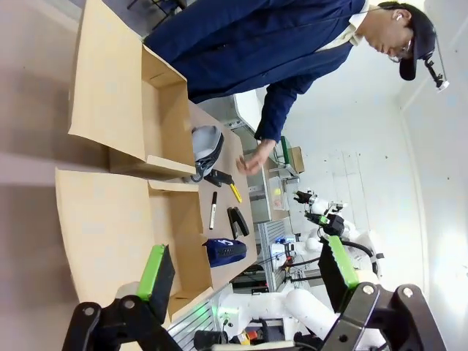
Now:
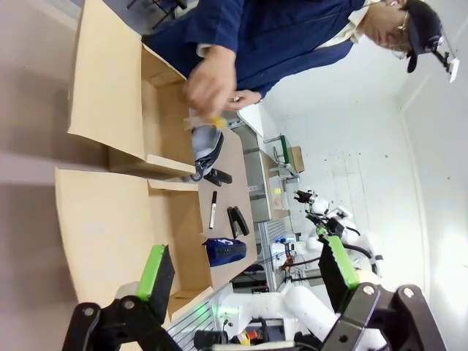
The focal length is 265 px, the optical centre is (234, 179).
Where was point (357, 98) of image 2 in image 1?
[357, 98]
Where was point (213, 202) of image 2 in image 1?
[214, 202]
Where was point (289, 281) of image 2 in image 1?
[288, 281]
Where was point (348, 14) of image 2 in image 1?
[348, 18]
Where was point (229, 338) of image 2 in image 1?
[229, 338]
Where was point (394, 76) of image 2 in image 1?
[393, 77]
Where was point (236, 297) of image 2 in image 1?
[236, 298]
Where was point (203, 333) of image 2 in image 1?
[203, 334]
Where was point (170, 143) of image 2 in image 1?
[170, 144]
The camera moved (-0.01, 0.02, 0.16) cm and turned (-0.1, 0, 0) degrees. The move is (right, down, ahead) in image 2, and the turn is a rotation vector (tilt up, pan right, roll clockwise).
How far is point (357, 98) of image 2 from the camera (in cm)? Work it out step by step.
Same point in image 1: (357, 98)
Lens distortion: too large to triangulate
Depth ≈ 307.4 cm
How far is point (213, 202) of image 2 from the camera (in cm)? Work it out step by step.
Same point in image 1: (214, 202)
Lens distortion: small
With the camera's turn undone = (214, 202) rotated by (0.1, 0, 0) degrees = (214, 202)
Disparity in x = 214 − 213 = 1 px, too small to triangulate
Depth ≈ 85.2 cm
